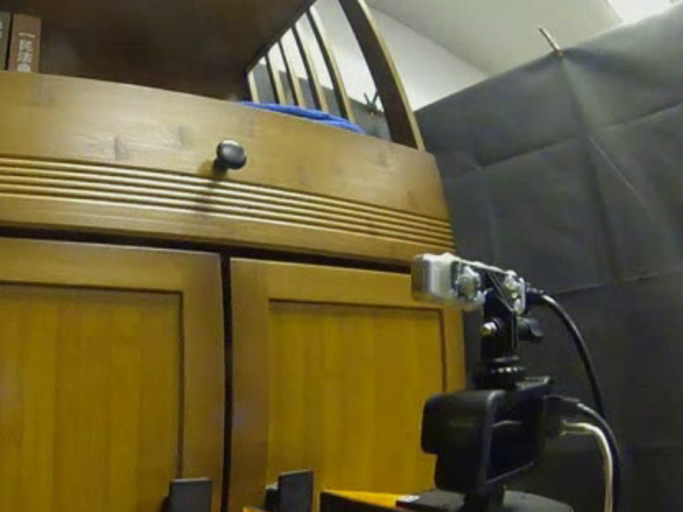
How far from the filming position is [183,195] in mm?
397

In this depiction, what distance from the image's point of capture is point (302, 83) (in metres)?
0.983

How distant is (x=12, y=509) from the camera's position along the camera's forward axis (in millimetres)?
253

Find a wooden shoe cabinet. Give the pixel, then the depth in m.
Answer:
(140, 363), 0.340 m

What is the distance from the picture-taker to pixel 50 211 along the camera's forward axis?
1.059 ft

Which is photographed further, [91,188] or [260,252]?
[260,252]

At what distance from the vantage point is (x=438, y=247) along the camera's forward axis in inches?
22.54

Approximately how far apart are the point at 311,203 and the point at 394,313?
0.137 m

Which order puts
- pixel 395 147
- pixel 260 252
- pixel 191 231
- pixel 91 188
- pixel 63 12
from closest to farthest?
pixel 91 188 < pixel 191 231 < pixel 260 252 < pixel 395 147 < pixel 63 12

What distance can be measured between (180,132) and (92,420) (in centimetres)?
27.1

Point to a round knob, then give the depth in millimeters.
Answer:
[227,152], 413 millimeters

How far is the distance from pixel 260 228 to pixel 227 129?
106 mm

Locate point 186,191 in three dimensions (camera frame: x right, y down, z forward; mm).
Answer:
(-119, -58, 400)

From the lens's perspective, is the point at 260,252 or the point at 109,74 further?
the point at 109,74

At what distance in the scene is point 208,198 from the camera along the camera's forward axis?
0.410 metres

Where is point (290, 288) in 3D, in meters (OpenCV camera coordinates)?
(-0.042, 0.030, 0.433)

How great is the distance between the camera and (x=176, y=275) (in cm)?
37.4

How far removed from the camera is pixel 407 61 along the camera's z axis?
2608mm

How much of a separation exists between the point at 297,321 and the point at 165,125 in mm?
211
